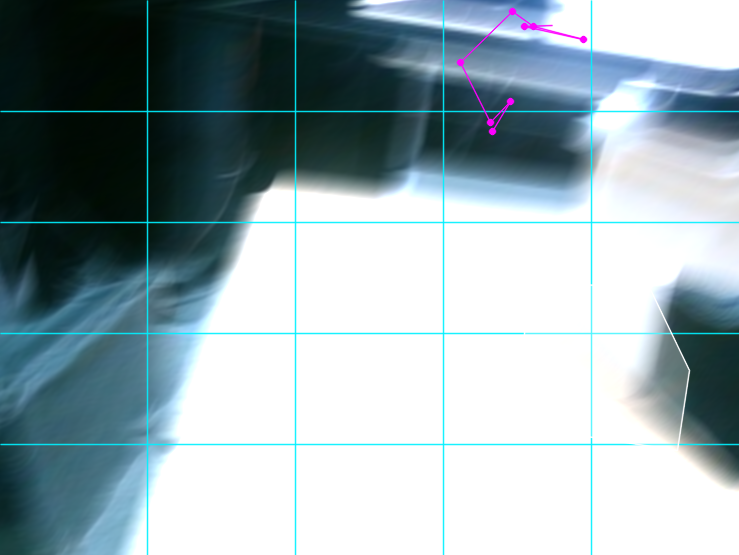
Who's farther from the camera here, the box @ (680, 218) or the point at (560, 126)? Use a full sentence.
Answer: Comparing the point at (560, 126) and the box @ (680, 218), the more distant object is the point at (560, 126).
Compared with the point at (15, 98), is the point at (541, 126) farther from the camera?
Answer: Yes.
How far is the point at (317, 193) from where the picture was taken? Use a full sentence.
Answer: The point at (317, 193) is at a depth of 21.1 inches.
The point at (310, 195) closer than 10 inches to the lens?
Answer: No.
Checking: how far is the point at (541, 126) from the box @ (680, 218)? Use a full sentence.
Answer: The segment joining the point at (541, 126) and the box @ (680, 218) has a length of 67.4 inches.
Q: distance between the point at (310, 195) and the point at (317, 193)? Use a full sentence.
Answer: The point at (310, 195) and the point at (317, 193) are 0.7 inches apart.
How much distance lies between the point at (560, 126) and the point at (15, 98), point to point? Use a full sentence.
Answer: A string stretched from the point at (560, 126) to the point at (15, 98) would measure 63.8 inches.
